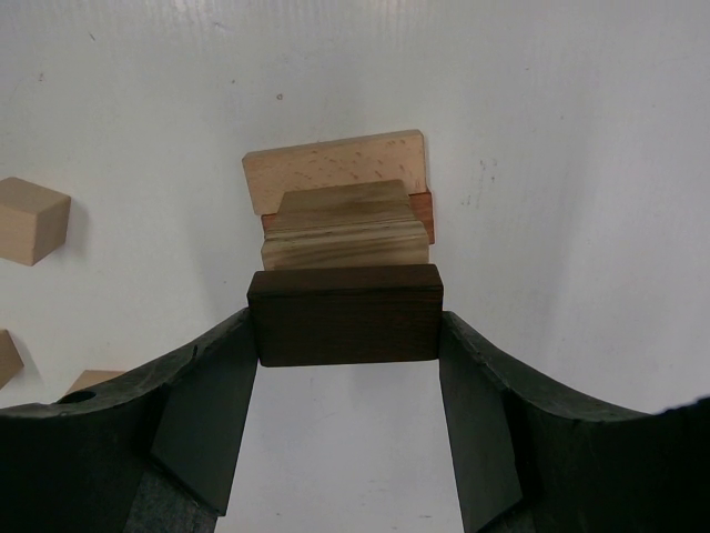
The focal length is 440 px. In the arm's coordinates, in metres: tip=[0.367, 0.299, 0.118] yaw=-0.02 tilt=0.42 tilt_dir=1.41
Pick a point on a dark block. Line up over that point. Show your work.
Dark block: pixel (373, 313)
Where the gripper would land: (348, 318)
Offset right in the image ≈ 0.008 m
Offset up in the image ≈ 0.008 m
Image right, in the arm's axes = (cos(yaw), sin(yaw)) = (cos(-0.02), sin(-0.02)) = (1.000, -0.020)
Image up, in the arm's axes = (-sin(yaw), cos(yaw)) = (0.020, 1.000)
Move = offset right · image right + offset up · image up = 0.008 · (1.000, -0.020) + 0.008 · (0.020, 1.000) = (0.008, 0.008) m
Goal = tip + move = (0.367, 0.299) + (0.008, 0.008) = (0.375, 0.307) m
Distance to move = √(0.008² + 0.008²) = 0.011 m
Lined up to begin with (within 0.02 m)? 0.011 < 0.02, so yes
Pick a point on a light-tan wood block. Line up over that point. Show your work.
Light-tan wood block: pixel (33, 210)
Where the gripper would land: (348, 318)
Offset right in the image ≈ -0.149 m
Offset up in the image ≈ 0.015 m
Image right, in the arm's axes = (cos(yaw), sin(yaw)) = (cos(-0.02), sin(-0.02)) = (1.000, -0.020)
Image up, in the arm's axes = (-sin(yaw), cos(yaw)) = (0.020, 1.000)
Move = offset right · image right + offset up · image up = -0.149 · (1.000, -0.020) + 0.015 · (0.020, 1.000) = (-0.149, 0.018) m
Goal = tip + move = (0.367, 0.299) + (-0.149, 0.018) = (0.218, 0.317) m
Distance to move = √((-0.149)² + 0.018²) = 0.150 m
Lined up to begin with (within 0.02 m)? 0.150 ≥ 0.02, so no
